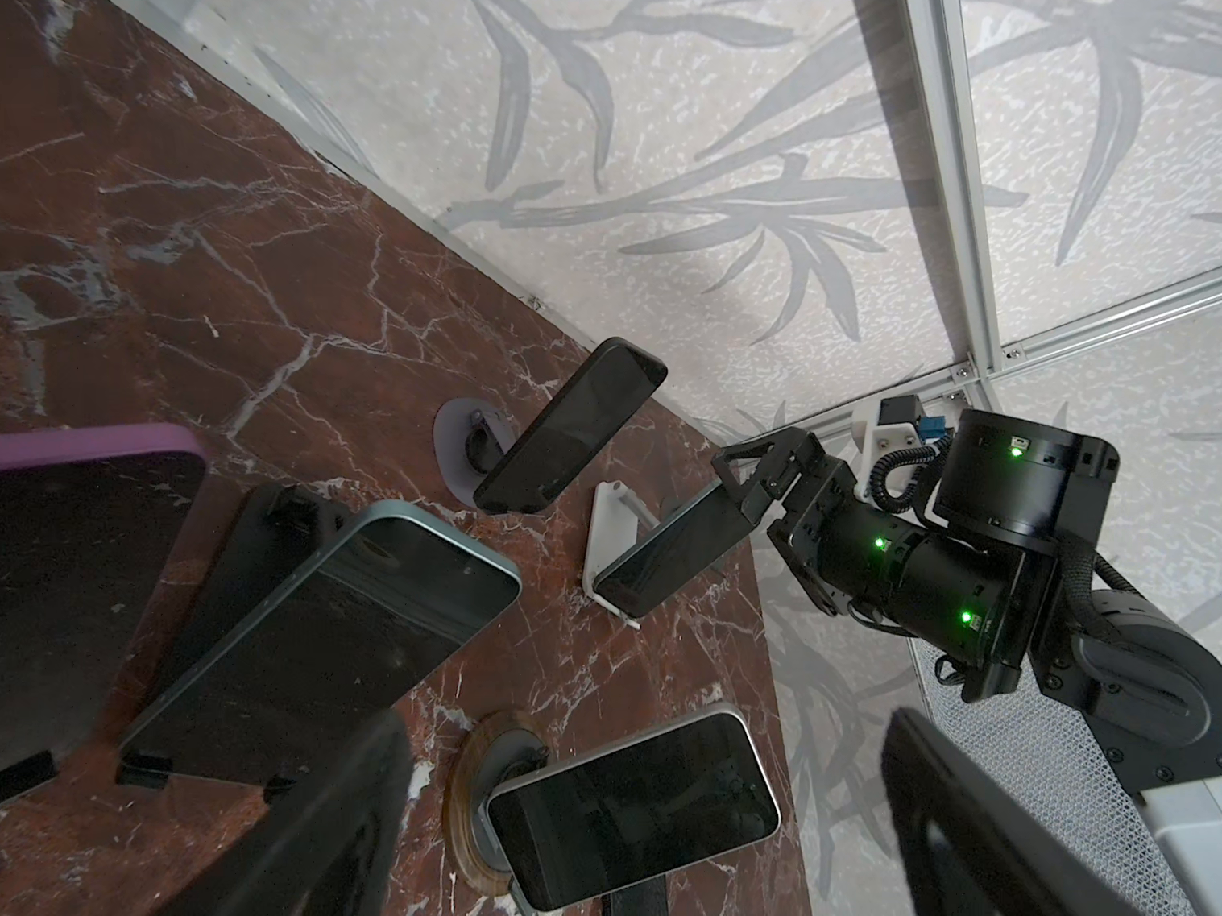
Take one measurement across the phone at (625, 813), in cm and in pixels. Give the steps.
Physical size ≈ 14.6 cm
Opposite edges: (506, 858), (760, 764)
Size in pixels = sqrt((760 - 506)^2 + (858 - 764)^2) = 271 px
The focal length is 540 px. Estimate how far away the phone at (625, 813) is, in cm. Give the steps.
Distance from the camera = focal length * physical size / size in pixels = 540 * 14.6 / 271 = 29.1 cm
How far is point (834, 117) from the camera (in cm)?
44.6
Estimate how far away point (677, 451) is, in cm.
71.6
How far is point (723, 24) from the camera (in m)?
0.380
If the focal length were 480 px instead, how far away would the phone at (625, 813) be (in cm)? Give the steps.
Distance from the camera = focal length * physical size / size in pixels = 480 * 14.6 / 271 = 25.9 cm
